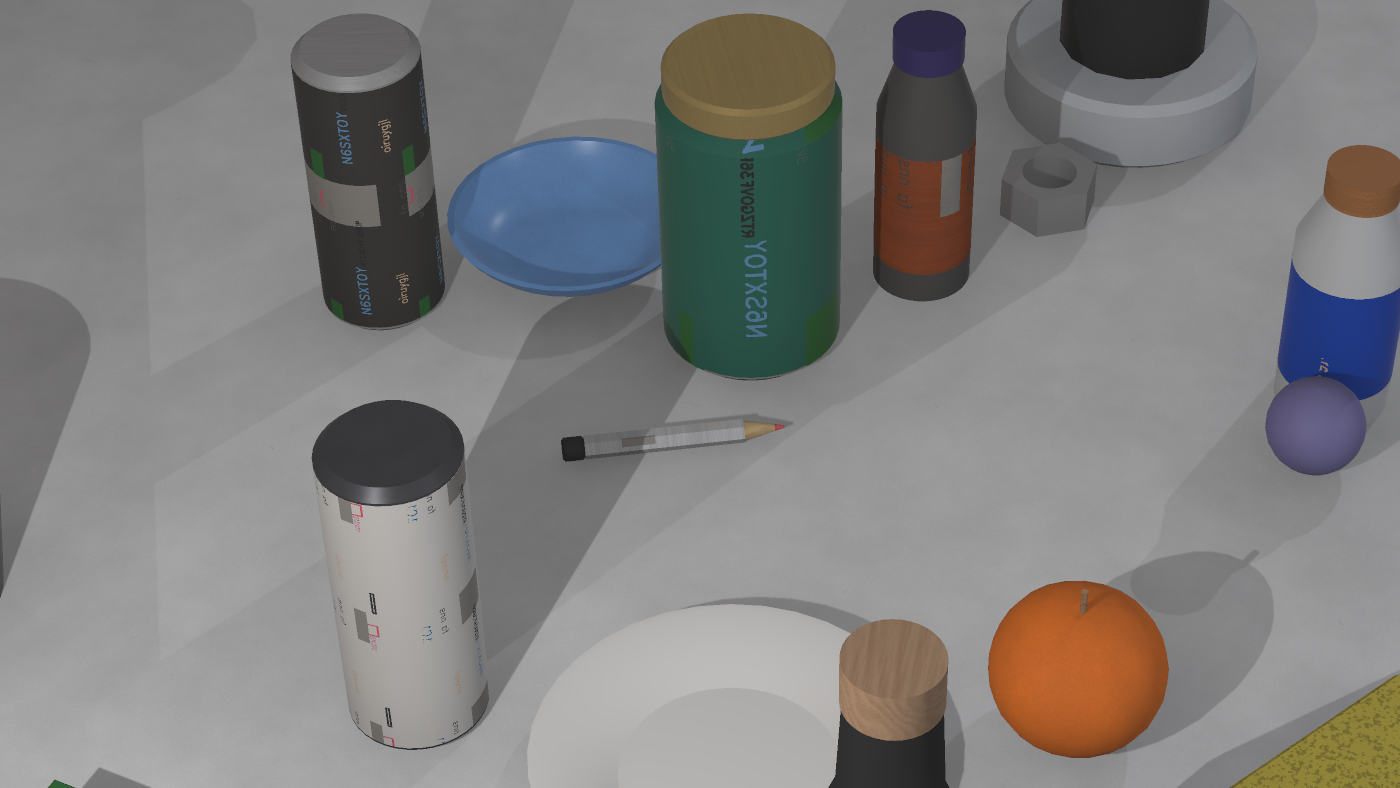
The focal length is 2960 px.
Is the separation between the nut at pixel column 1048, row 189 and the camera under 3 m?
Yes.
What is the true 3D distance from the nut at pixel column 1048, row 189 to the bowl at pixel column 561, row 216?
0.22 m.
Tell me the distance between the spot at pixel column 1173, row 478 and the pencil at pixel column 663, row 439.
0.21 m.
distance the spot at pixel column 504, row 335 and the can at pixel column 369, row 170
0.10 m.
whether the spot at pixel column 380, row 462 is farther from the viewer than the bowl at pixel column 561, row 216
No.
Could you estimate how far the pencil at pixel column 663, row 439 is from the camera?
1.21 m.
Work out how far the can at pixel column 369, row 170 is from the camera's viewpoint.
1.22 m.
